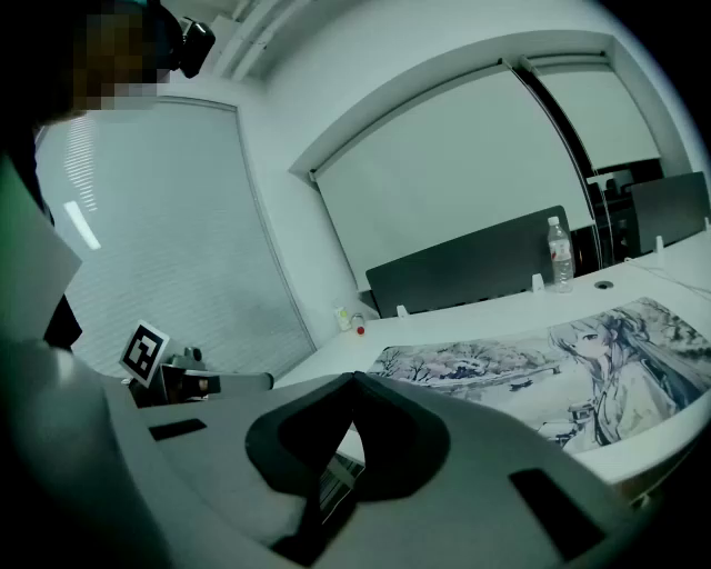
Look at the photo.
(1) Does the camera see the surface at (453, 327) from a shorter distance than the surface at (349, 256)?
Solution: yep
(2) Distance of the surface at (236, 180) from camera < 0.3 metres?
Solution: nope
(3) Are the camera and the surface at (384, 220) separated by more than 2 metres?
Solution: nope
